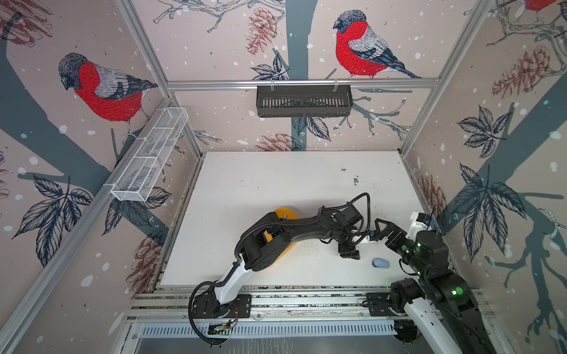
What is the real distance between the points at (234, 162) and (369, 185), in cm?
73.3
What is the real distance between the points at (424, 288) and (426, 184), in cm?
68.2
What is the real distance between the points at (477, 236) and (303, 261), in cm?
63.8
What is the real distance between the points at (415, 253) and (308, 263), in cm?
41.8
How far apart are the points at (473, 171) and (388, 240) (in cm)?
43.4
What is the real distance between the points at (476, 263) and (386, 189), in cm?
42.3
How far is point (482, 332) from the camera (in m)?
0.457
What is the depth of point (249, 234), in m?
0.468
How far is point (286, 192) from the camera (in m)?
1.066
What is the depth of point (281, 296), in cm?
78.1
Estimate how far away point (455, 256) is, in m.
0.890
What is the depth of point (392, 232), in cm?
64.8
